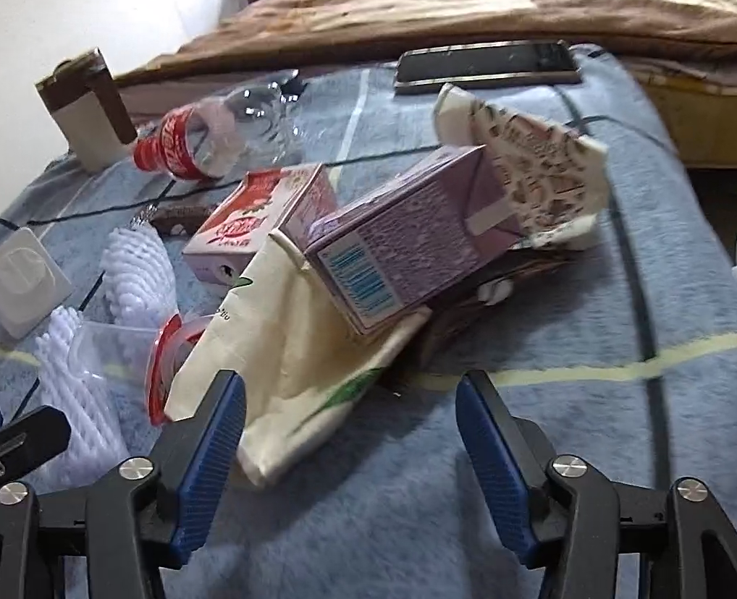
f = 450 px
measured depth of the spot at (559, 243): 0.17 meters
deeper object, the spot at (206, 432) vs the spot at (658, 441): the spot at (658, 441)
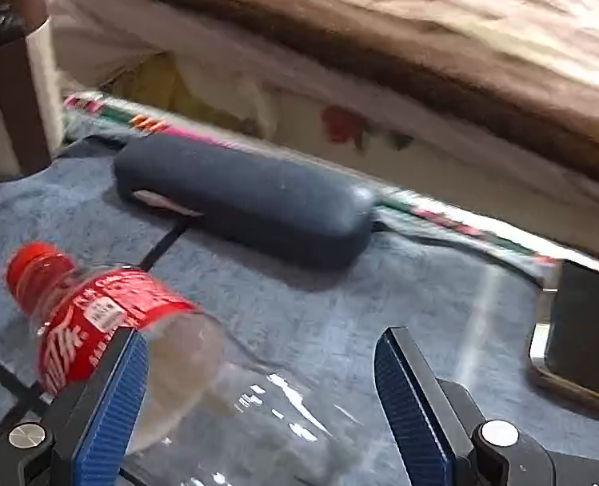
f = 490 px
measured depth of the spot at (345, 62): 0.53 meters
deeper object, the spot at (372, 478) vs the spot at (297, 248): the spot at (297, 248)
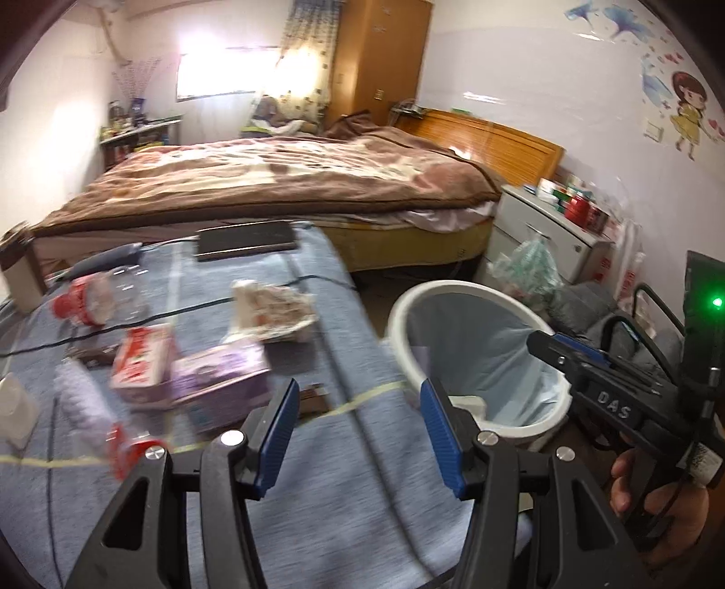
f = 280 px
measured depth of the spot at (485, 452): 0.07 meters
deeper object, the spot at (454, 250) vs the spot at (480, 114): the spot at (480, 114)
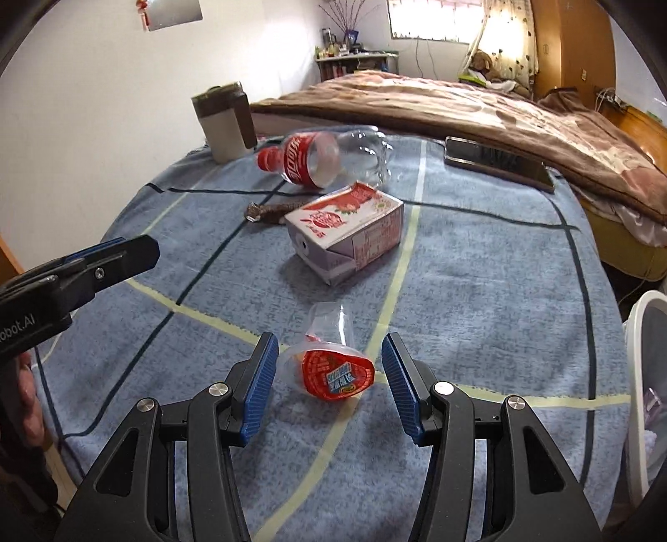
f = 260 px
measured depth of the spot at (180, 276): 0.21 meters
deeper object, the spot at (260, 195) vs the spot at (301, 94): the spot at (301, 94)
